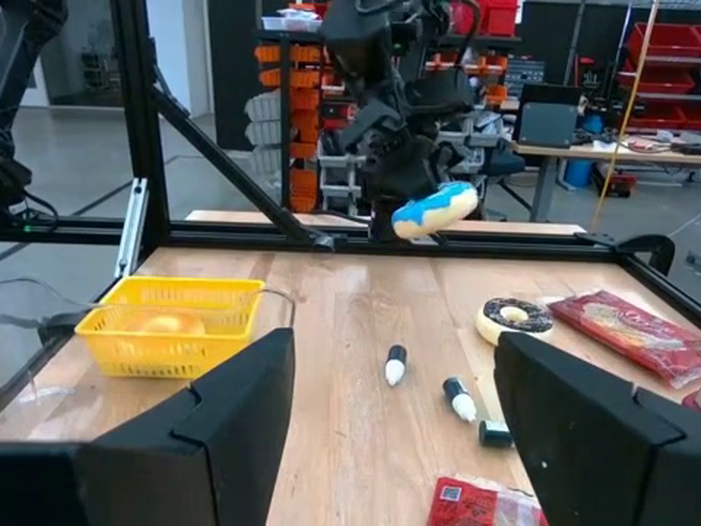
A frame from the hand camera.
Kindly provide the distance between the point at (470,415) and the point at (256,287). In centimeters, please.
25
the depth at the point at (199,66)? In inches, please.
185
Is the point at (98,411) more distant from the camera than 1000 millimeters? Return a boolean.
False
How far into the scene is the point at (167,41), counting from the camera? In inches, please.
182
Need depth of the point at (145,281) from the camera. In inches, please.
20
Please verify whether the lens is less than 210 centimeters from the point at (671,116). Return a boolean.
False
